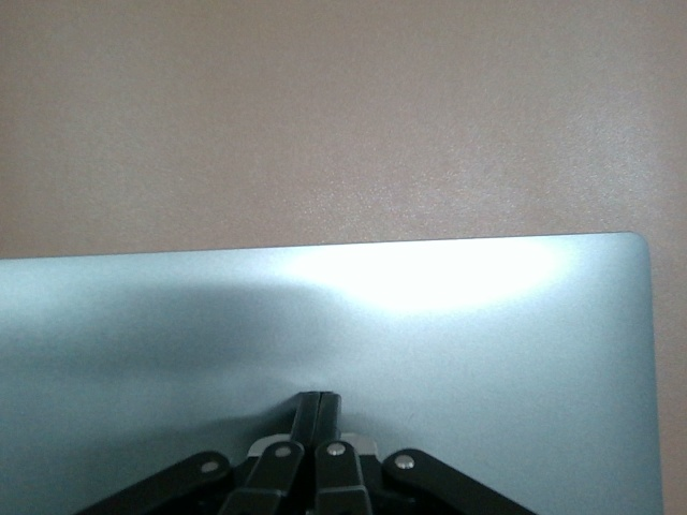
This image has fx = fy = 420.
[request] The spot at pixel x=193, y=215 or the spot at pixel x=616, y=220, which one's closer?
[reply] The spot at pixel x=193, y=215
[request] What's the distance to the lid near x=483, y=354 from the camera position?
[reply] Approx. 17.3 centimetres
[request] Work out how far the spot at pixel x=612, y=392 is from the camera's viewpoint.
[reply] Approx. 18.2 centimetres
